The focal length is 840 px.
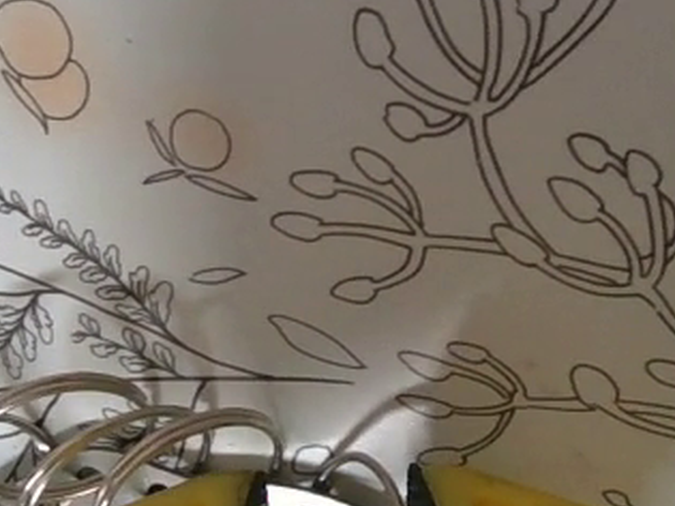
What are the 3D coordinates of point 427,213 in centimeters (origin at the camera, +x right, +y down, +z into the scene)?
(0.9, -0.4, 8.2)

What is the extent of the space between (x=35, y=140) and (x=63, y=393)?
1.39 inches

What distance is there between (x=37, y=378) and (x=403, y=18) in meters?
0.068

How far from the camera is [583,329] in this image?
8.4 cm

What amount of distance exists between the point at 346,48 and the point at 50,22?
3.1cm

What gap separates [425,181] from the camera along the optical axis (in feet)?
0.265

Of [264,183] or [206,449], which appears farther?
[206,449]

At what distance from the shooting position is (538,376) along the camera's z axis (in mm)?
88

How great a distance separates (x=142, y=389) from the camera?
10.4 cm

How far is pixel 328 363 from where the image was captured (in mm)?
94

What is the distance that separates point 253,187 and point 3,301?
3.9 centimetres

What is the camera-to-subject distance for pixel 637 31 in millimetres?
69

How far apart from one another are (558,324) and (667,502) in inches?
0.97

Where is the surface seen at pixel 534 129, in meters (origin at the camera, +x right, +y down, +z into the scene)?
(0.018, -0.011, 0.075)

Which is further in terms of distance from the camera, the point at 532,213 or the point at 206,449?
the point at 206,449

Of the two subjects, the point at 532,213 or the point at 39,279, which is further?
the point at 39,279

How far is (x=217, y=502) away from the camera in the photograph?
83 millimetres

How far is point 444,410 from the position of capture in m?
0.094

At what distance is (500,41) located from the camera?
7.2cm

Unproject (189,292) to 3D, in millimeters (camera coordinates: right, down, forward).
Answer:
(-17, 4, 95)

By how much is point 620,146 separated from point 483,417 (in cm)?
3.4
